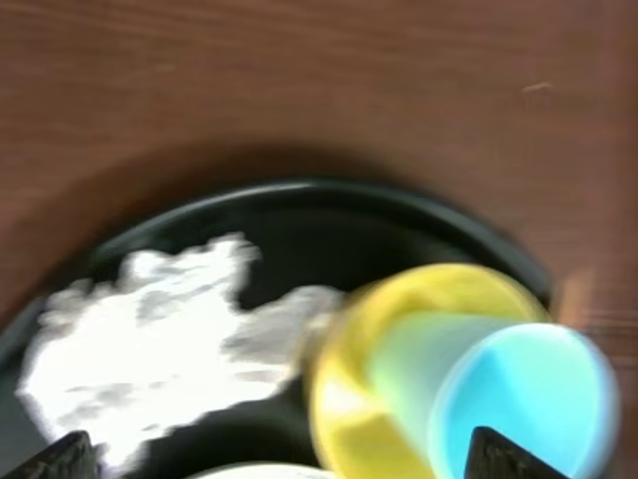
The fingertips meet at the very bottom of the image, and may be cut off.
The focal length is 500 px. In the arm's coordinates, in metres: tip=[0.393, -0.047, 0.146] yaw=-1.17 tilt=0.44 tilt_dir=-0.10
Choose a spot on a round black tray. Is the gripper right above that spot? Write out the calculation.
Round black tray: pixel (340, 232)
Spot straight below the gripper: (216, 325)
Gap right in the picture ≈ 0.063 m
Gap up in the picture ≈ 0.045 m
Picture right, in the arm's axes = (cos(yaw), sin(yaw)) = (cos(-1.17), sin(-1.17)) = (0.390, -0.921)
Picture up, in the arm's axes = (-sin(yaw), cos(yaw)) = (0.921, 0.390)
Move = gap right × picture right + gap up × picture up = 0.063 × (0.390, -0.921) + 0.045 × (0.921, 0.390) = (0.066, -0.040) m
Target = tip + move = (0.393, -0.047) + (0.066, -0.040) = (0.459, -0.087) m
Length of the move = √(0.066² + (-0.040)²) = 0.077 m
Lined up (within 0.02 m)? 0.077 ≥ 0.02, so no
